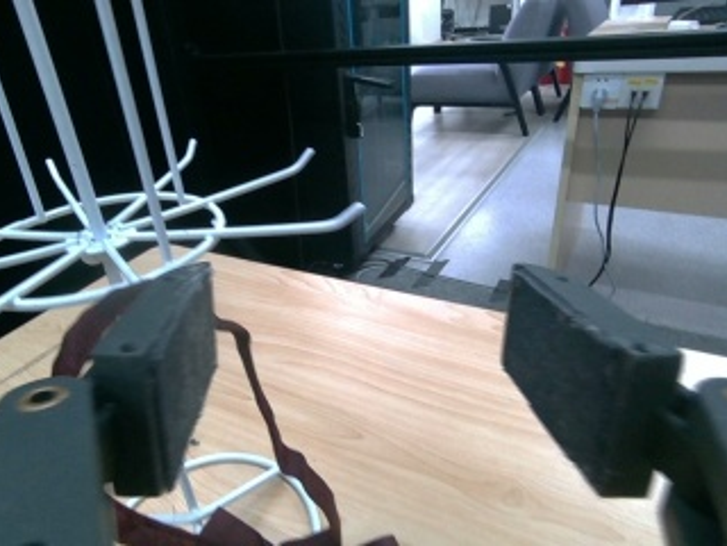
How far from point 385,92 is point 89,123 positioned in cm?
102.0

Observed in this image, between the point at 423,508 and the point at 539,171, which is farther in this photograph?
the point at 539,171

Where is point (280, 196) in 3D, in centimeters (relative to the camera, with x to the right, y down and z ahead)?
(-26.0, -23.7, 152.2)

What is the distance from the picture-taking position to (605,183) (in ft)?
4.47

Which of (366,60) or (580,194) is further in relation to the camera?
(580,194)

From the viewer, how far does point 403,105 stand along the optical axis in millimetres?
1951

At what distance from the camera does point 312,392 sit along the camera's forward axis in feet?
1.28

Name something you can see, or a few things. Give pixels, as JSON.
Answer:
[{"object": "strap", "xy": [266, 419]}]

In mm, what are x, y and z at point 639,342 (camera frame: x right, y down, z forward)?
(38, 10, 72)

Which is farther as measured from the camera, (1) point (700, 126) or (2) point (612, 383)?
(1) point (700, 126)

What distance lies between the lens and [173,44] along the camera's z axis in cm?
124.0

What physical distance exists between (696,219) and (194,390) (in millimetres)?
2307

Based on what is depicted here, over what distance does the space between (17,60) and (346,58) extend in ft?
2.16

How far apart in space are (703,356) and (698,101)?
104.1cm

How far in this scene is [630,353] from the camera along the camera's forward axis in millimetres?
70

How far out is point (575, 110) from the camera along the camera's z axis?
1297 mm

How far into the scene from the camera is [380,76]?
1669 mm

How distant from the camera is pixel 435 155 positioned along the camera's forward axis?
2882mm
